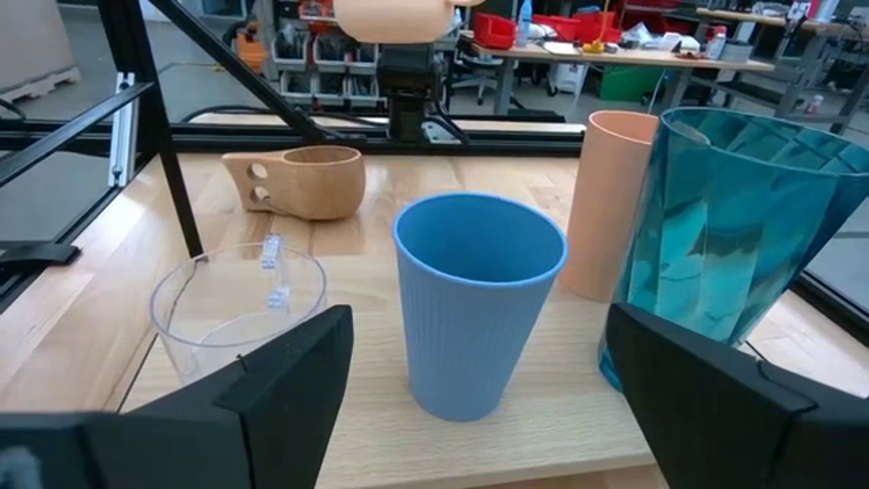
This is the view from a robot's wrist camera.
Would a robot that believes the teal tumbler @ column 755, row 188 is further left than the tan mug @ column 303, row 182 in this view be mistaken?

yes

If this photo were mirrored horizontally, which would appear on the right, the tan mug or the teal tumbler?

the tan mug

